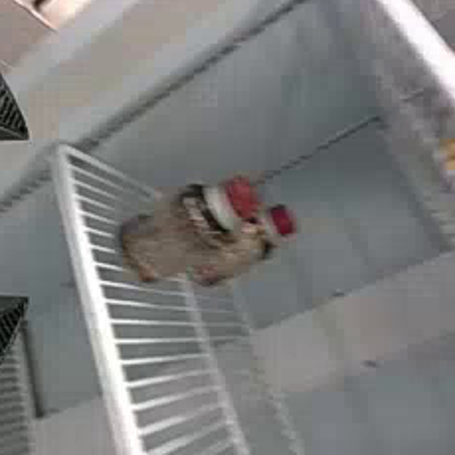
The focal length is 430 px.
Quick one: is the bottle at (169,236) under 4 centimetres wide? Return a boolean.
False

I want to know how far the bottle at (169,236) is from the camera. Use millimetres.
369 millimetres

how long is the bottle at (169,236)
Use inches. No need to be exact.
5 inches

